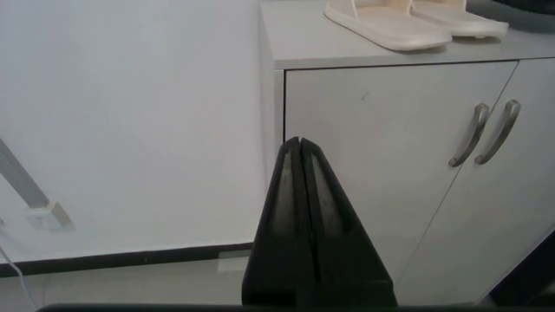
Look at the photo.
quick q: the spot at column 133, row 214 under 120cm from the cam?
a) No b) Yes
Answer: b
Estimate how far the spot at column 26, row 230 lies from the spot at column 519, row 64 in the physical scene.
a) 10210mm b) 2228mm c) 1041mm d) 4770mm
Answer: c
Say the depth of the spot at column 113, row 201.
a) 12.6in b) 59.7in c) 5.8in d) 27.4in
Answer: d
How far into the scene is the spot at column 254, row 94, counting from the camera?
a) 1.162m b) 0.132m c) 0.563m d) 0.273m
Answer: c
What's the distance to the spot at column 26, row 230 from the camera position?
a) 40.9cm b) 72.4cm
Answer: b
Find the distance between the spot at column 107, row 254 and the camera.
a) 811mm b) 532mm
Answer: a
